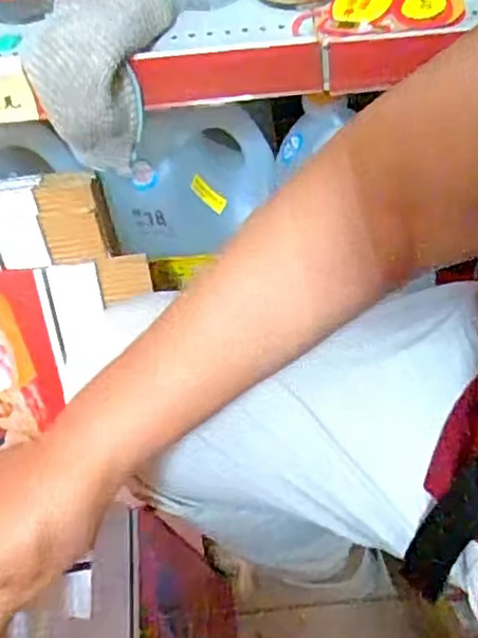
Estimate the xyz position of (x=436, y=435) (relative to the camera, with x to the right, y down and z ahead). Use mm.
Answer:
(135, 79, 443)

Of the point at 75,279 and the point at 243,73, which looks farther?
the point at 75,279

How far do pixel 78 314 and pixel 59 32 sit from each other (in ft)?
0.861

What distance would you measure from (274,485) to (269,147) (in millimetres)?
353

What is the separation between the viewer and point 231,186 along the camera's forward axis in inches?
26.95

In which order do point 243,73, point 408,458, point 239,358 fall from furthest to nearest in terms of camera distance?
point 243,73 > point 408,458 > point 239,358

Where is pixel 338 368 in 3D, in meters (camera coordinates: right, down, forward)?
(0.068, 0.034, 0.444)

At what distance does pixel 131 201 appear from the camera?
2.134ft

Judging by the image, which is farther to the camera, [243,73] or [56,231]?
[56,231]

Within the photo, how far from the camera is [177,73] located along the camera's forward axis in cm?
50.1

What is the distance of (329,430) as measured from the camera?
1.459 ft

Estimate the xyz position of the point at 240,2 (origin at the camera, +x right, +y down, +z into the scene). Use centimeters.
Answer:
(0.1, -27.2, 53.6)

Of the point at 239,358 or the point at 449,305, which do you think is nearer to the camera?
the point at 239,358

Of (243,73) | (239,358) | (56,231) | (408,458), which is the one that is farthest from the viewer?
(56,231)

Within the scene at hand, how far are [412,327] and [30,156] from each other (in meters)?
0.418

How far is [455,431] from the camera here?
1.379 ft

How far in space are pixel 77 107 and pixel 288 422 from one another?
0.282 m

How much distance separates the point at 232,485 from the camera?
0.475m

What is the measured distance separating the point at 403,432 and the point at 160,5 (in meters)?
0.381

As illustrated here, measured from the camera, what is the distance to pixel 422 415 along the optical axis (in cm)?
44.5

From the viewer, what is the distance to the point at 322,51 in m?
0.482

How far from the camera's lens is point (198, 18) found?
0.532 meters

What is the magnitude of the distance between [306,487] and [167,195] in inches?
13.22
